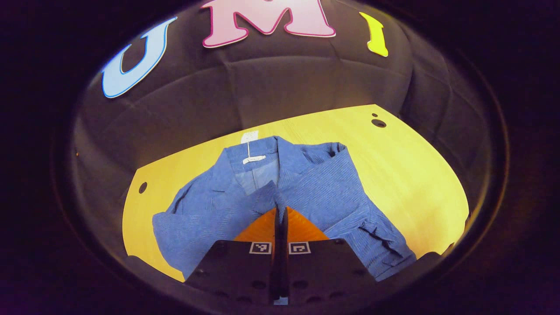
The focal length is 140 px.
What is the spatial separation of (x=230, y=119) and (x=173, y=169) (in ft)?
0.914

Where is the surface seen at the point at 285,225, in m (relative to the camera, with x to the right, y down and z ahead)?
(0.005, 0.061, 0.107)

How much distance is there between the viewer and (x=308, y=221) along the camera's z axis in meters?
0.111

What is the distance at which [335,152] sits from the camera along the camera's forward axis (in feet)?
0.917

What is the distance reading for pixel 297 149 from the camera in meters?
0.314

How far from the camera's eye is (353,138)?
1.098 feet

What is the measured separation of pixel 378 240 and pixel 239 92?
48.9 cm

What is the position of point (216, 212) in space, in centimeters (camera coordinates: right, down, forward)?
(-12.3, 11.3, 23.6)

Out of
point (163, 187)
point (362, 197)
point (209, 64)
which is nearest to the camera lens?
point (362, 197)

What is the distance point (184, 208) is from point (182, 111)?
31.3cm

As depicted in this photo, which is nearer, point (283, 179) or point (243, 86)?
point (283, 179)

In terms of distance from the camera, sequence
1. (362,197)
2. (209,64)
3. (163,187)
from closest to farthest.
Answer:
1. (362,197)
2. (209,64)
3. (163,187)

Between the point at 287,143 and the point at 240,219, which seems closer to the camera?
the point at 240,219

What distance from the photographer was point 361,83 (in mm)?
363

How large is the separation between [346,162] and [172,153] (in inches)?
23.07

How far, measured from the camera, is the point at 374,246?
13.9 centimetres

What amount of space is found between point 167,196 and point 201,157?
0.176 metres

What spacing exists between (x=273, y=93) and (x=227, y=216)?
1.227 feet

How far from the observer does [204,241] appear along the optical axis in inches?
7.30

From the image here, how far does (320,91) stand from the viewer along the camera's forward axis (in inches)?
15.19

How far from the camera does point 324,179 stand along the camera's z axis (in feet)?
0.789

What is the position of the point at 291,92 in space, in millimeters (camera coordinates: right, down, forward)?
(36, -233, 372)
